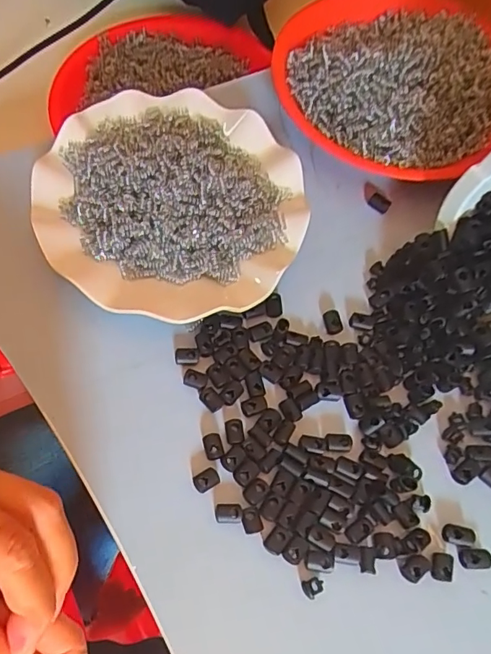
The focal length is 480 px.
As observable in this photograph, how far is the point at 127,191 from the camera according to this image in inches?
13.06

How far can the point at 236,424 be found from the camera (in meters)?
0.291

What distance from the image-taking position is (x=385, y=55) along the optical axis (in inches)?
16.35

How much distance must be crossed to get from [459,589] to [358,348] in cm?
15.2

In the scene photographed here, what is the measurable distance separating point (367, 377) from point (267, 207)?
0.132 m

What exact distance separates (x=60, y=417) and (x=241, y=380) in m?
0.129

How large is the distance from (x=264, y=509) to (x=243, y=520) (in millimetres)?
14

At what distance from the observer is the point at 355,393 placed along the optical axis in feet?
1.033

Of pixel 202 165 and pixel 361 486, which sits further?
pixel 202 165

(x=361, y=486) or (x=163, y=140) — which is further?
(x=163, y=140)

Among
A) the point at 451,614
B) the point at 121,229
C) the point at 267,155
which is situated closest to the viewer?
the point at 451,614

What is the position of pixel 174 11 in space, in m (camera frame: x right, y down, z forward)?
(-0.081, -0.320, 0.546)

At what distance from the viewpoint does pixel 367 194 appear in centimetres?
39.5

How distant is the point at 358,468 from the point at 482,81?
0.301 m

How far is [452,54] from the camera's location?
0.410 m

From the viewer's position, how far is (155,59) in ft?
1.607

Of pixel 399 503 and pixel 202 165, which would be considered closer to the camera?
pixel 399 503

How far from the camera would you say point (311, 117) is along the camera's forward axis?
0.396m

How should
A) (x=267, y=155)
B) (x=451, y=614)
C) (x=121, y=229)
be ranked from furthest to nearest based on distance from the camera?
(x=267, y=155), (x=121, y=229), (x=451, y=614)

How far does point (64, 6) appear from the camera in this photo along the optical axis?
2.030 feet

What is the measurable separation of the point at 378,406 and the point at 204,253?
0.484 feet

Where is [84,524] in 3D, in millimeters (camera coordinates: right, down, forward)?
(-187, 230, 504)

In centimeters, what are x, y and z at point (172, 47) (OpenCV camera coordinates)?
(-7.7, -26.1, 49.8)
